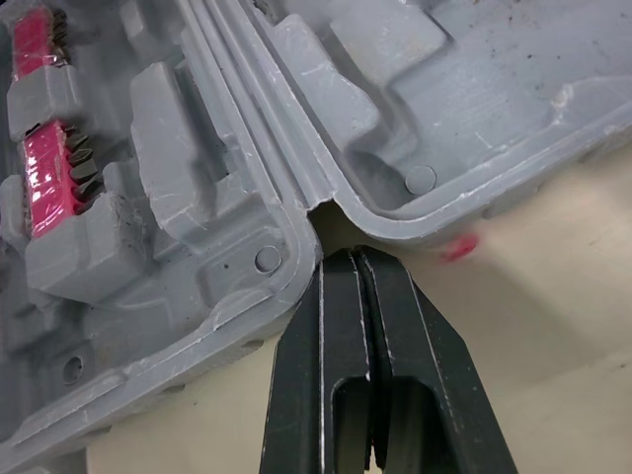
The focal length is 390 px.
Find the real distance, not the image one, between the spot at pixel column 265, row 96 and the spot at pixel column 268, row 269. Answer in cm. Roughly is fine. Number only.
5

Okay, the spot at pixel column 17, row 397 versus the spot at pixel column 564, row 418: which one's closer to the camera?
spot at pixel column 564, row 418

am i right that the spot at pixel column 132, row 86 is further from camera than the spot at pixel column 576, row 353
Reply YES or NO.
YES

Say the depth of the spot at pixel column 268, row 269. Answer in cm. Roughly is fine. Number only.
10

